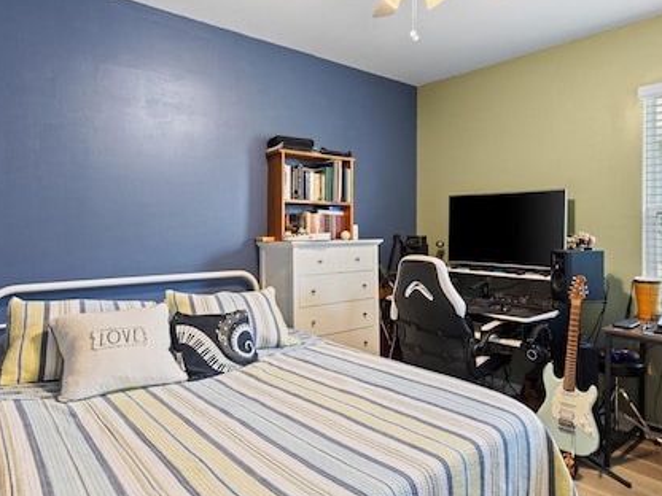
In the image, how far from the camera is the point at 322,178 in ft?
11.5

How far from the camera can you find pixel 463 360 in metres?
2.69

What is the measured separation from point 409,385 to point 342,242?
1.49m

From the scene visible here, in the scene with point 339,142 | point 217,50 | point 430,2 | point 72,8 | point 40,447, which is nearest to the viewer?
point 40,447

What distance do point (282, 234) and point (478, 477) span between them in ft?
7.07

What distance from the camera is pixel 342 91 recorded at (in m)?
3.82

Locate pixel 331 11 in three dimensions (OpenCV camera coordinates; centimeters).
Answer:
(1, -143, 289)

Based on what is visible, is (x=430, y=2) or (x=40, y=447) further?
(x=430, y=2)

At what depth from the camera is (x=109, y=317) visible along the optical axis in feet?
7.22

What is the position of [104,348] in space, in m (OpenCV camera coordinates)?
(-0.93, 0.41, 2.06)

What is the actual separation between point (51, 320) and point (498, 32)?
3.07m

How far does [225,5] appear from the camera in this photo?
9.30ft

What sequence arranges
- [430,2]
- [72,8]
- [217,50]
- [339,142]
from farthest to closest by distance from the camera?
[339,142] > [217,50] > [72,8] > [430,2]

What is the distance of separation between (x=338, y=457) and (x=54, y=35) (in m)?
2.54

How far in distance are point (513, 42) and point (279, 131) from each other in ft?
5.74

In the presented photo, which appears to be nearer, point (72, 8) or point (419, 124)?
point (72, 8)

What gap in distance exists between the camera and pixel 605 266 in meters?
3.20

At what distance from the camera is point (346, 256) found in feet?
11.0

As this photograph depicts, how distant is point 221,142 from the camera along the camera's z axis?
320 cm

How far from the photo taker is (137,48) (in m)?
2.84

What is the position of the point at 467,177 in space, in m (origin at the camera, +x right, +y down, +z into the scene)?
(1.13, -0.59, 3.98)

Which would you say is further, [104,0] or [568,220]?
[568,220]

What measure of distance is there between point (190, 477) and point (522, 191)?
3.01 m
